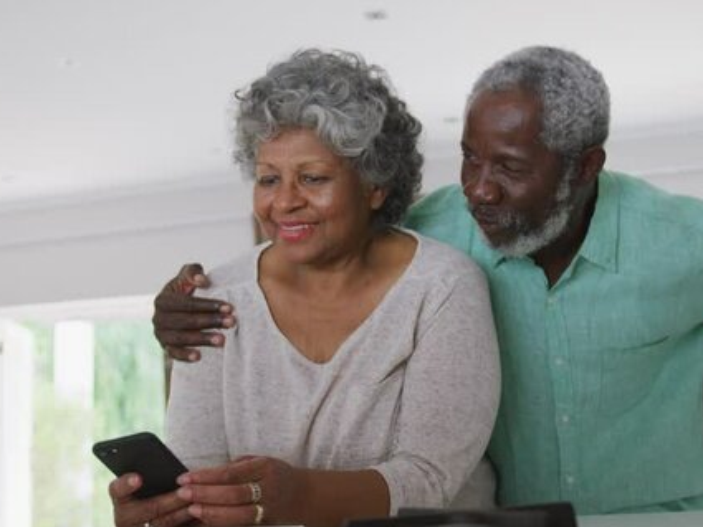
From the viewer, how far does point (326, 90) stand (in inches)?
59.8

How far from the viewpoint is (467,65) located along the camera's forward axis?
546cm

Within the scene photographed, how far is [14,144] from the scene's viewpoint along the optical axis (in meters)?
6.63

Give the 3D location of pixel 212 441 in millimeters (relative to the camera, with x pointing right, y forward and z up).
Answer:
(-186, 1507, -240)

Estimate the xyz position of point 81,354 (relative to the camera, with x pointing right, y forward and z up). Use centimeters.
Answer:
(-206, 865, -70)

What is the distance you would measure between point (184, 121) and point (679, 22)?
2.80 metres

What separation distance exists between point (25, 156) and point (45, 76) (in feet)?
5.24

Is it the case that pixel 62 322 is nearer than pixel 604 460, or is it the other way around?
pixel 604 460

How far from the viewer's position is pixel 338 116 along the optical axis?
150 centimetres

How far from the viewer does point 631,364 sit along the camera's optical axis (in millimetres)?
1673

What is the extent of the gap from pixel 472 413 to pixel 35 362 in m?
7.88

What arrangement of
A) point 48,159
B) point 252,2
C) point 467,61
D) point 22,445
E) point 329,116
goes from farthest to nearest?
point 22,445 > point 48,159 > point 467,61 > point 252,2 > point 329,116

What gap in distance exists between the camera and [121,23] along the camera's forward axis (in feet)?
15.7

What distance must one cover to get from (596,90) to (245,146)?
21.7 inches

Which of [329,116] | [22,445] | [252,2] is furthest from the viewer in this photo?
[22,445]

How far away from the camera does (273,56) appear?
5269mm

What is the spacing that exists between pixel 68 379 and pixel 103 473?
0.87 m

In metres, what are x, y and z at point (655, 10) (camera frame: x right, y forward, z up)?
(1.33, 4.76, 1.11)

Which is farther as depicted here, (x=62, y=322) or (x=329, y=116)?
(x=62, y=322)

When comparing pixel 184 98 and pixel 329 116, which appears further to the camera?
pixel 184 98

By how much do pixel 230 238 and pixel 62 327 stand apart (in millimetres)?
1794

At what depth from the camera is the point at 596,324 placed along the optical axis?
1644mm

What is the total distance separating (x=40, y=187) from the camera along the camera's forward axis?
25.6 ft
